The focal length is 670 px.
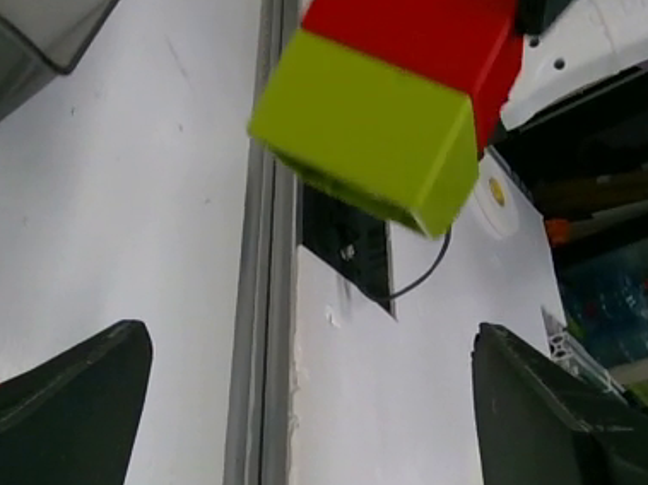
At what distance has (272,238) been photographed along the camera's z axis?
1.495 ft

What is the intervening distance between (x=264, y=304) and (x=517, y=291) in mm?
498

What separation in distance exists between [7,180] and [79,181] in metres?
0.040

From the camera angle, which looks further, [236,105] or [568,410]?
[236,105]

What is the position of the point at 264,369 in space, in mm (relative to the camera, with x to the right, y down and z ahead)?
(-36, 76, 401)

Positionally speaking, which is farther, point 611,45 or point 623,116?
point 623,116

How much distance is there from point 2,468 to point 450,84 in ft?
0.273

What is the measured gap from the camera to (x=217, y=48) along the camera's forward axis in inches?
19.56

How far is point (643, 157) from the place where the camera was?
3.513 metres

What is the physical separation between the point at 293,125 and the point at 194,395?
26.6cm

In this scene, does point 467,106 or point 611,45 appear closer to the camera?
point 467,106

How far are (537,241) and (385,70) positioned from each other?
0.949m

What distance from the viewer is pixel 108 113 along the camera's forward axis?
1.236 ft

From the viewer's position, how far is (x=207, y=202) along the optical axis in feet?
1.371

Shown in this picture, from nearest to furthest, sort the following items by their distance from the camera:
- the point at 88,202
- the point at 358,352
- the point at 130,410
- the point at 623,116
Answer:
the point at 130,410 < the point at 88,202 < the point at 358,352 < the point at 623,116

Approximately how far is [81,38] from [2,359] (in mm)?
140

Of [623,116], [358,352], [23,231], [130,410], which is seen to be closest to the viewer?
[130,410]

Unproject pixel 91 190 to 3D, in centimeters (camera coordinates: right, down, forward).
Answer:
(-12.0, -2.7, 34.5)

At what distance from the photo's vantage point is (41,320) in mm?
292

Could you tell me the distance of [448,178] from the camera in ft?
0.356

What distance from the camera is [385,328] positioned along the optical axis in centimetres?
52.6

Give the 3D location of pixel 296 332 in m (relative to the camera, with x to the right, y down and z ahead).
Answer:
(-0.018, 0.057, 0.427)

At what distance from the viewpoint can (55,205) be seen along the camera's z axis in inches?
12.70
